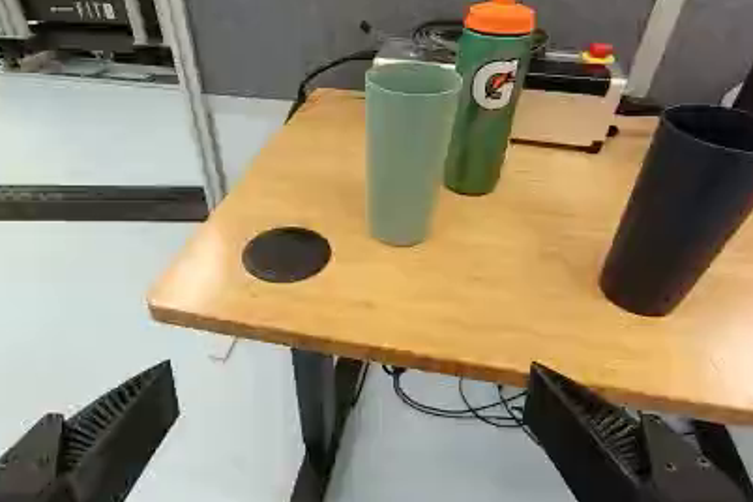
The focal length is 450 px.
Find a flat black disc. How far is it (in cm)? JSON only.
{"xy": [289, 255], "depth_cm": 46.9}
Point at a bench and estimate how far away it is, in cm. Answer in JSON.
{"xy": [486, 298], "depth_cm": 42.2}
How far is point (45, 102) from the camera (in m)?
2.618
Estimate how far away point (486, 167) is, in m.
0.537
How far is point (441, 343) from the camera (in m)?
0.381
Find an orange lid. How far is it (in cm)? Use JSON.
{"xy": [501, 17], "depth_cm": 43.6}
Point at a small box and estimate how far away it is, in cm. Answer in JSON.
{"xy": [561, 113], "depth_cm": 63.1}
